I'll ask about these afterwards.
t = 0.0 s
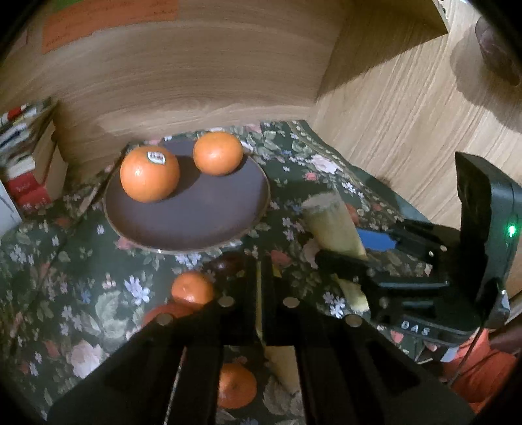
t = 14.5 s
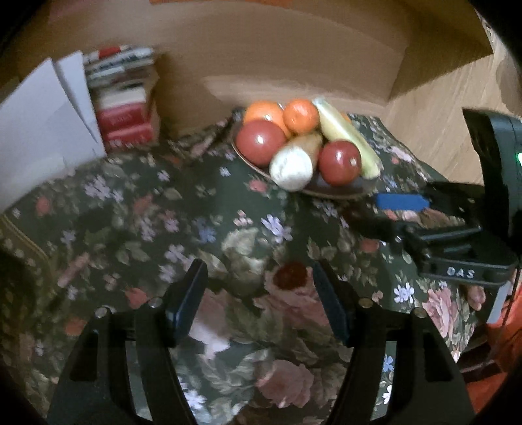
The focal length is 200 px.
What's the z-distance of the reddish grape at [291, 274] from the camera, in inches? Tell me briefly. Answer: It's roughly 6in from the lens.
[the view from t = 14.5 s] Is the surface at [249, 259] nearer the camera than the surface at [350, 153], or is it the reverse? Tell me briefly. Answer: The nearer one is the surface at [249, 259].
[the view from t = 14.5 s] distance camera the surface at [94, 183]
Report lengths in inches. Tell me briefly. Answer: Maybe 6in.
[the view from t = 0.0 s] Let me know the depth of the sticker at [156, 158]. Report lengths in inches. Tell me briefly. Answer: I'd estimate 7in.
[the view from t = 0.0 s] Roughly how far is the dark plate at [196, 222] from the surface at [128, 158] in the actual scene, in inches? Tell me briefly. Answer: My estimate is 4in.
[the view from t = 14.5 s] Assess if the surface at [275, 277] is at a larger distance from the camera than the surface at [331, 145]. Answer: no
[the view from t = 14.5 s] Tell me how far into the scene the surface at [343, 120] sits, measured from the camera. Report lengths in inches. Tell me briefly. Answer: 8in, roughly.
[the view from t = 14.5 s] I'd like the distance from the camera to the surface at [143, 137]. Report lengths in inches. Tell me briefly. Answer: Depth: 8in.
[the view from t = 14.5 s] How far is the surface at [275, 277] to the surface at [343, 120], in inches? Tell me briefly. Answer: About 7in, straight-line.
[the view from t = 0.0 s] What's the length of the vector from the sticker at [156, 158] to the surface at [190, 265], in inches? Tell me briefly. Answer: Just about 4in.
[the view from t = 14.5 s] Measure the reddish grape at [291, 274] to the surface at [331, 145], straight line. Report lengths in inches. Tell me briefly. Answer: Around 5in.
